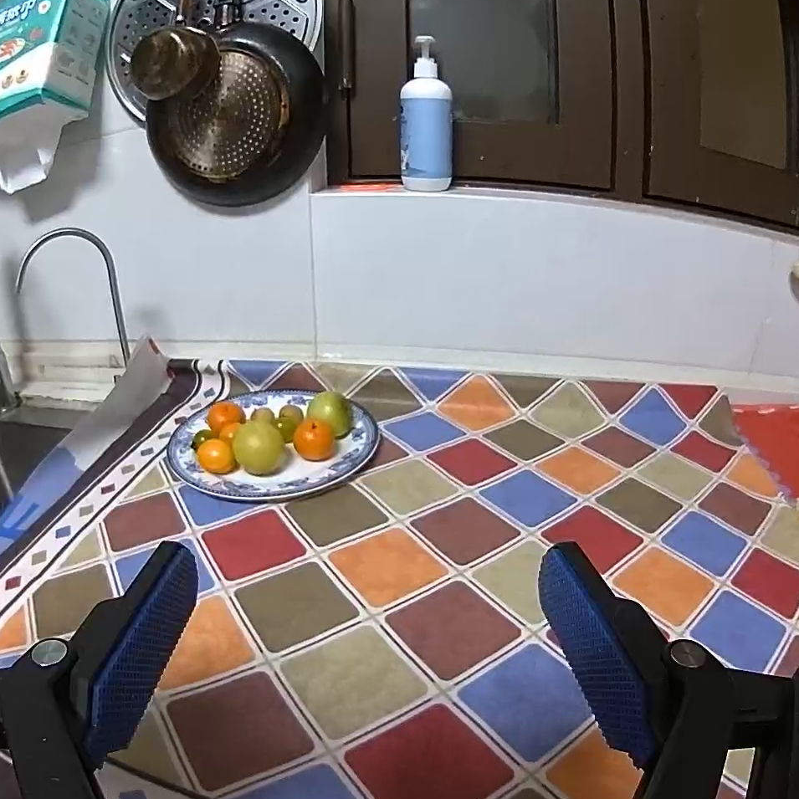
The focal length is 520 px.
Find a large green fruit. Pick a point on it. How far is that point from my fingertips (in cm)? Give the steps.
Where the fingertips would meet: at (372, 544), depth ~ 12.9 cm
Large green fruit: at (258, 447), depth ~ 46.5 cm
Ahead = object depth - fingertip depth = 46.5 - 12.9 = 33.6 cm
Right of the fingertips ~ -10.1 cm
Down from the fingertips ~ 0.5 cm
Distance = sqrt(ahead**2 + right**2 + down**2) = sqrt(33.6**2 + (-10.1)**2 + 0.5**2) = 35.1 cm
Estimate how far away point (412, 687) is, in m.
0.276
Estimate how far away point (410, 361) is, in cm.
63.0
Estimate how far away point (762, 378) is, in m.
0.561
